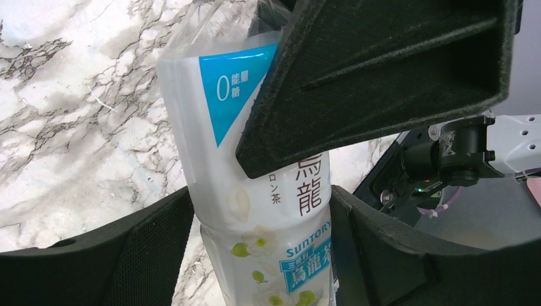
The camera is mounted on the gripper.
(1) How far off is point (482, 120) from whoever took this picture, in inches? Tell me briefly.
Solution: From the lens, point (482, 120) is about 14.4 in away.
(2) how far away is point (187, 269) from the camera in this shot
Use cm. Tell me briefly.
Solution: The range from the camera to point (187, 269) is 31.6 cm.
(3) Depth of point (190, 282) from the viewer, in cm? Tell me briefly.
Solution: In camera coordinates, point (190, 282) has a depth of 31.5 cm.
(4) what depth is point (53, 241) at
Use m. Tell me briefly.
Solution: Point (53, 241) has a depth from the camera of 0.269 m.
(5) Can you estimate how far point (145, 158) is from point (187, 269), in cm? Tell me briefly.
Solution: Point (187, 269) and point (145, 158) are 13.6 cm apart.
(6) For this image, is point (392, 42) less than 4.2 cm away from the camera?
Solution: Nope.
